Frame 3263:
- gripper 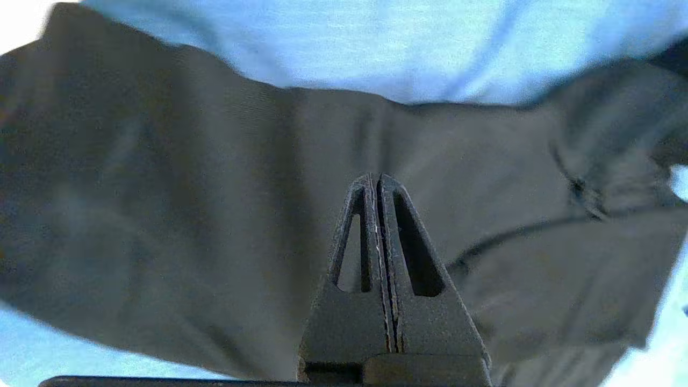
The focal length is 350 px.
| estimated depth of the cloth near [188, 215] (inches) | 7.9 |
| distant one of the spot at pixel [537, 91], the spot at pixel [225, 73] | spot at pixel [537, 91] |
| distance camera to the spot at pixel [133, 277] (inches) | 7.9 |
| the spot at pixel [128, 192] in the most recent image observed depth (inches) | 7.3 |
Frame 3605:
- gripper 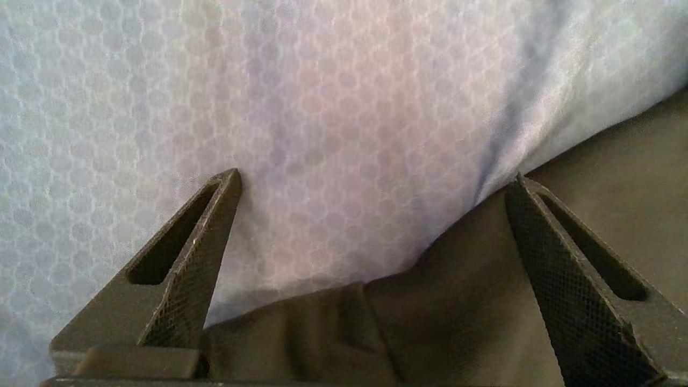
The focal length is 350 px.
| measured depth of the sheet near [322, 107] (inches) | 4.6 |
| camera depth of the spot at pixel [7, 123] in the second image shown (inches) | 4.1 |
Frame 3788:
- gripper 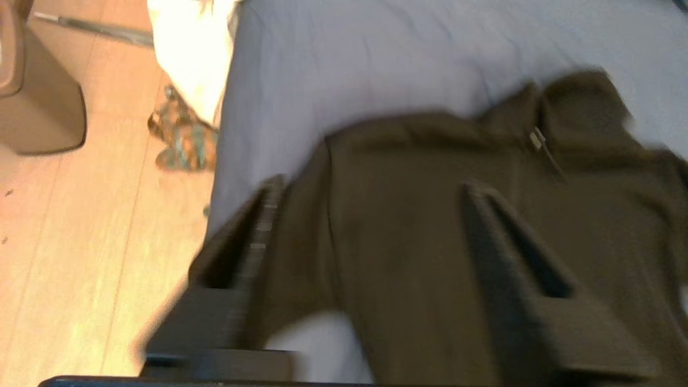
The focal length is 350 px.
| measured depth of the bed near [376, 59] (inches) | 17.2 |
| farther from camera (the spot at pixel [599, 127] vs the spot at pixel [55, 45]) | spot at pixel [55, 45] |
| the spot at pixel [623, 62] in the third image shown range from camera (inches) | 21.3 |
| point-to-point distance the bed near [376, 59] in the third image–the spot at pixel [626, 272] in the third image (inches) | 16.7 |
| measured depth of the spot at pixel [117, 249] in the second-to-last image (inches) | 4.4 |
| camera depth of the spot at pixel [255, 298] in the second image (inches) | 4.7 |
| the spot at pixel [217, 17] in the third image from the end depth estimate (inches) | 7.4 |
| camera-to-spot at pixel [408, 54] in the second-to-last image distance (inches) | 4.8 |
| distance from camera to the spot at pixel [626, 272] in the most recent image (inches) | 17.6 |
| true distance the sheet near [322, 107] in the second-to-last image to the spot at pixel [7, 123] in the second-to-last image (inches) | 3.7 |
